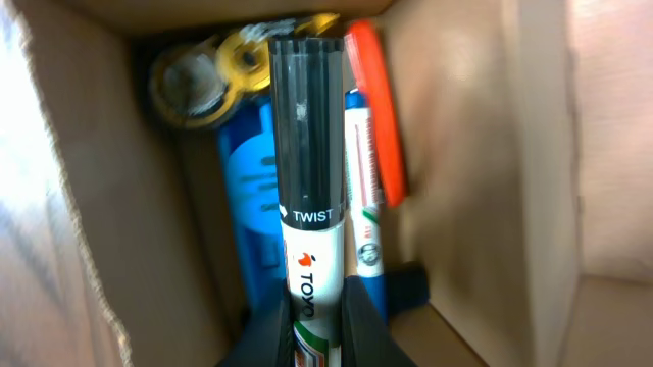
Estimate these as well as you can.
- How far is the black cap at (304,57) from me, looking through this camera? No need to be exact.
- 62 millimetres
- Measure the width of the black cap at (304,57) from the image. No need to be exact.
- 14 millimetres
- Guess the length of the black cap at (304,57). No need to be exact.
- 40 millimetres
